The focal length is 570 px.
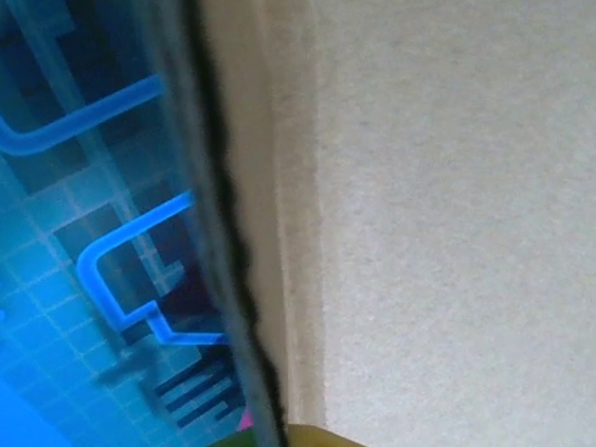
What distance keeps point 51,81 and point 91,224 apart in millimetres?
128

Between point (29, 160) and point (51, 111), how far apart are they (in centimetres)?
4.1

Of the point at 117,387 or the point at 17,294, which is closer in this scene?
the point at 17,294

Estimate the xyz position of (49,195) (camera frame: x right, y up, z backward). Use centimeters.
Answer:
(-19.4, 2.2, -43.3)

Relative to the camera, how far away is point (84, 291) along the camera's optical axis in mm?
505

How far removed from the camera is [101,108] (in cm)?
41.9

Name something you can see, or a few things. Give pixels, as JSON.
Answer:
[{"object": "cardboard panel", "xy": [507, 182]}]

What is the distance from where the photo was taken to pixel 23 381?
20.50 inches

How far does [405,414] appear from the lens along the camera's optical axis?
12.1 cm

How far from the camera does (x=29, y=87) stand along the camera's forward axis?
381mm

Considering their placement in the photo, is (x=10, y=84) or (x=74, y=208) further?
(x=74, y=208)

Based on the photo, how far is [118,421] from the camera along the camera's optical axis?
634 mm

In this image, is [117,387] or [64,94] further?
[117,387]

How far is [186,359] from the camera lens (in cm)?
64.1

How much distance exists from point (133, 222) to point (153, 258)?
0.169 feet

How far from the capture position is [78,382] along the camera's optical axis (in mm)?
562

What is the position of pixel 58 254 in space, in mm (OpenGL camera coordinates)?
(-202, -26, -467)

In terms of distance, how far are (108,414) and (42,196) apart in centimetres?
29.9
